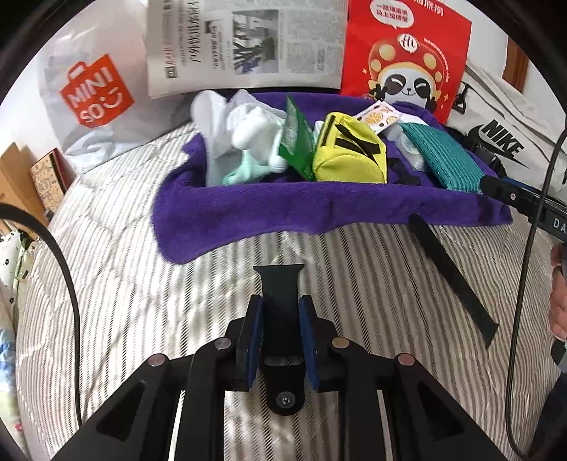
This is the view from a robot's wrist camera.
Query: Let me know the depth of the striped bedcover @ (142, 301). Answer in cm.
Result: 12.8 cm
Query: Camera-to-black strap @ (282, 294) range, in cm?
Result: 12.9 cm
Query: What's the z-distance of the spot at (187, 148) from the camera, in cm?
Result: 15.9 cm
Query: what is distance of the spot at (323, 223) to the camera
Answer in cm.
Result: 15.1 cm
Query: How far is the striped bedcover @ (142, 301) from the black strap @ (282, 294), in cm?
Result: 9.9 cm
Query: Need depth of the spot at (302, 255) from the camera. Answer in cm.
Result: 14.9 cm
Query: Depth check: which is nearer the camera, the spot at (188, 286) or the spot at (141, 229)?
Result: the spot at (188, 286)
